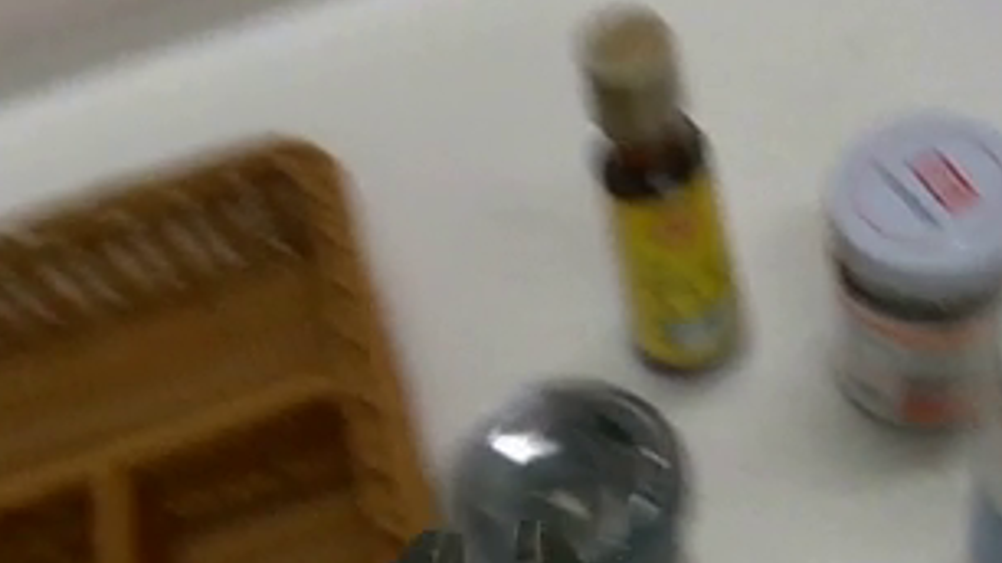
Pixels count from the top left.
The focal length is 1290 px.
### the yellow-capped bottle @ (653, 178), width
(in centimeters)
Somewhere near 3.2 centimeters.

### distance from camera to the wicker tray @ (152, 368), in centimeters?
Around 53.1 centimeters.

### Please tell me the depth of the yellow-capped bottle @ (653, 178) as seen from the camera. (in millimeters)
Somewhere near 397 millimeters.

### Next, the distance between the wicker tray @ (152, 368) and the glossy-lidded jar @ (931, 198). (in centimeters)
The distance is about 31.6 centimeters.

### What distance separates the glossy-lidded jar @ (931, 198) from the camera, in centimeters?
Estimated at 38.6 centimeters.

